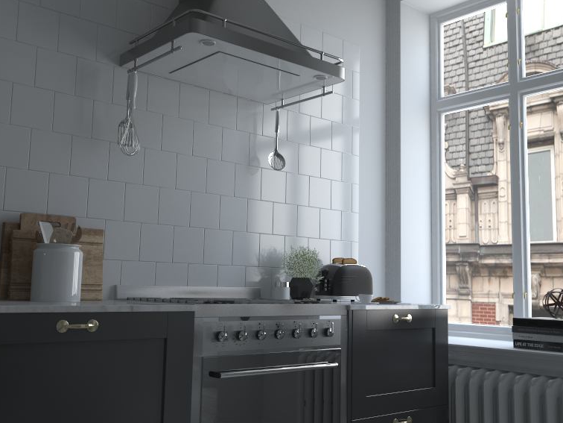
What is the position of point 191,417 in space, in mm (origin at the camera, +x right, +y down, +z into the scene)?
(-308, 706, 2279)

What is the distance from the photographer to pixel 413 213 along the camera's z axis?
13.1 feet

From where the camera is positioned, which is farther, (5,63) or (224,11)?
(224,11)

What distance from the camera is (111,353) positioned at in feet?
6.90

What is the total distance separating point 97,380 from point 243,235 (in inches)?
51.5

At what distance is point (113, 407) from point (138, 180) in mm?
1098

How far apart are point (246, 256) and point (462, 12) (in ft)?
6.97

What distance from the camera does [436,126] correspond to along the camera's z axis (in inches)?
163

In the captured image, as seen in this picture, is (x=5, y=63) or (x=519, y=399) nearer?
(x=5, y=63)

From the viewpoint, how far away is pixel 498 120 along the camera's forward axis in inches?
152

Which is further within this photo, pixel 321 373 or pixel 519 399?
pixel 519 399

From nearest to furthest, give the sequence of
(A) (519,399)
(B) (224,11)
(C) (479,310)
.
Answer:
(B) (224,11)
(A) (519,399)
(C) (479,310)

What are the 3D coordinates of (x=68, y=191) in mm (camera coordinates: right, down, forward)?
(-862, -82, 2677)

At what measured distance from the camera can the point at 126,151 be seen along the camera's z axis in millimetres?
2862

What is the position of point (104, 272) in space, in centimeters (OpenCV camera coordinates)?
(-74, 25, 275)

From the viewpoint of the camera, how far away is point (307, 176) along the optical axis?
3562 millimetres

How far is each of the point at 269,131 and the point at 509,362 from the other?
163 cm

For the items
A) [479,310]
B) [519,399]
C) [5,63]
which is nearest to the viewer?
[5,63]

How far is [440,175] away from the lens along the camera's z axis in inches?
162

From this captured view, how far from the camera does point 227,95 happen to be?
3.24 meters

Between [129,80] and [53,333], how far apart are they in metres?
1.21

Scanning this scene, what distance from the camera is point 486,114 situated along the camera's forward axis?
155 inches

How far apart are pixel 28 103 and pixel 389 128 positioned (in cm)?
218
